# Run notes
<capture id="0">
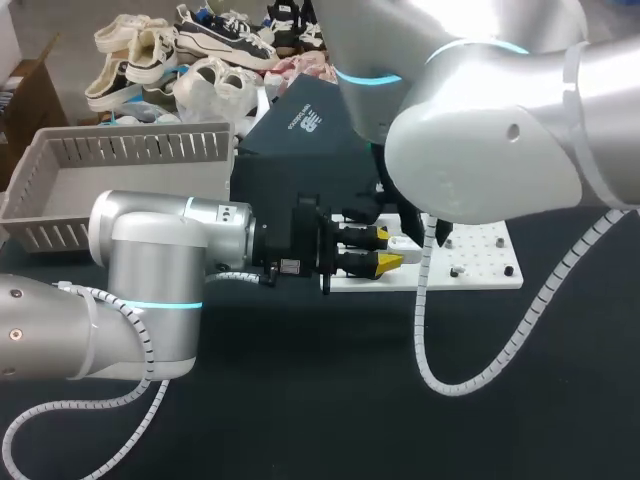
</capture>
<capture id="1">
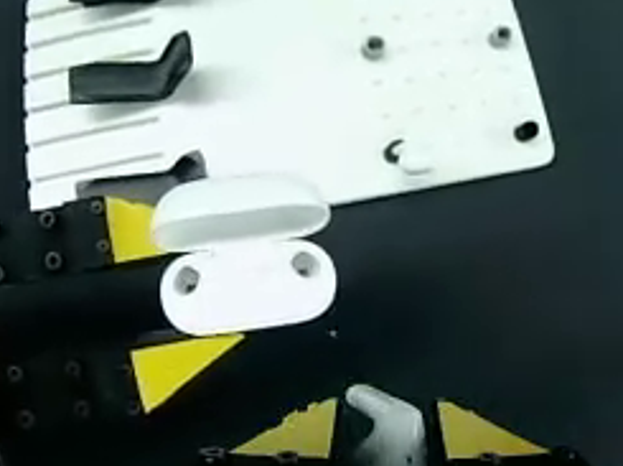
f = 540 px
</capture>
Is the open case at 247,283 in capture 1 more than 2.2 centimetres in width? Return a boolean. true
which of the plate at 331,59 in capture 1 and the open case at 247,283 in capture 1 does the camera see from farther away plate
